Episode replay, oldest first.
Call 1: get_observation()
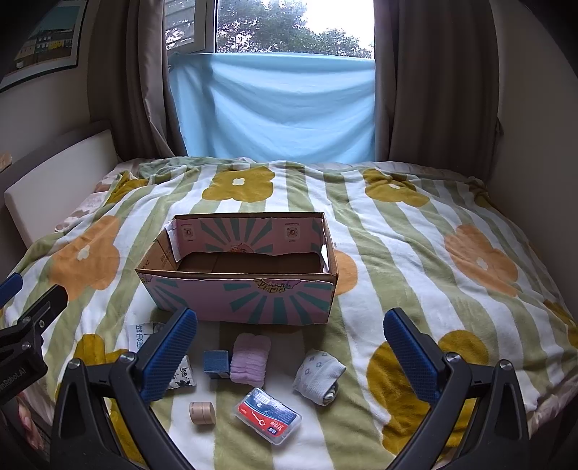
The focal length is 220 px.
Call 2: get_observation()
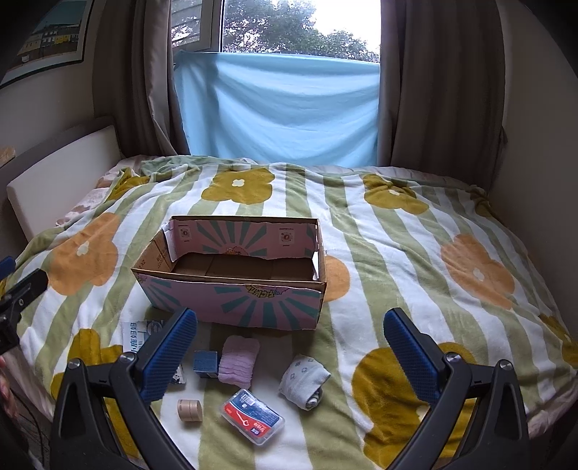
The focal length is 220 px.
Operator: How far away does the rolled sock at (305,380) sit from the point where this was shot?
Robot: 25.8 centimeters.
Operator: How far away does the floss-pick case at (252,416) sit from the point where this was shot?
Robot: 22.0 centimeters.
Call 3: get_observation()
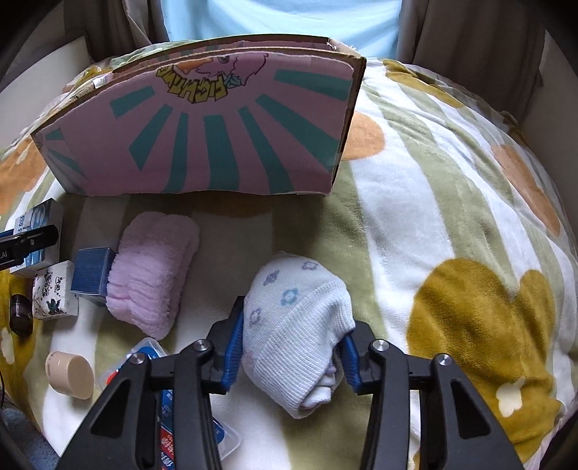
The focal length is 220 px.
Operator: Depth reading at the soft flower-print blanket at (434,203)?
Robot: 15.5 centimeters.
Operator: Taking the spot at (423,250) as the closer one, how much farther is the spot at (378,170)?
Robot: 3.8 centimeters.
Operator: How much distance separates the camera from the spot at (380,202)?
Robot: 16.9 centimeters.
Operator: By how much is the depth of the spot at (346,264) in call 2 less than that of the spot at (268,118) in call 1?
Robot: 56.0 centimeters.
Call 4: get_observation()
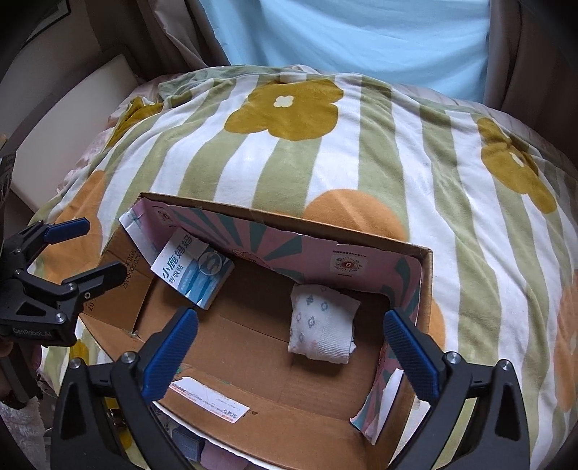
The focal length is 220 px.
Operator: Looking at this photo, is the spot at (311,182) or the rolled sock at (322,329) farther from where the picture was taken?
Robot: The spot at (311,182).
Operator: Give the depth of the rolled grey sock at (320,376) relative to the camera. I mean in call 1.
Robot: 25.2 centimeters.
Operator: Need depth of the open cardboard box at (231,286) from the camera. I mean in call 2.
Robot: 29.3 centimeters.
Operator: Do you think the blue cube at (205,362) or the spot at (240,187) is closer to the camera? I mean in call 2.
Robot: The blue cube at (205,362).
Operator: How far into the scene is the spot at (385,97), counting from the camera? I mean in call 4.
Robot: 39.4 centimeters.
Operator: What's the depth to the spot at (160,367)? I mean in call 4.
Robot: 6.7 centimeters.
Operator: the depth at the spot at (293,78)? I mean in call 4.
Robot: 45.0 centimeters.
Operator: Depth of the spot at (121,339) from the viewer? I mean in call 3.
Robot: 11.3 centimeters.
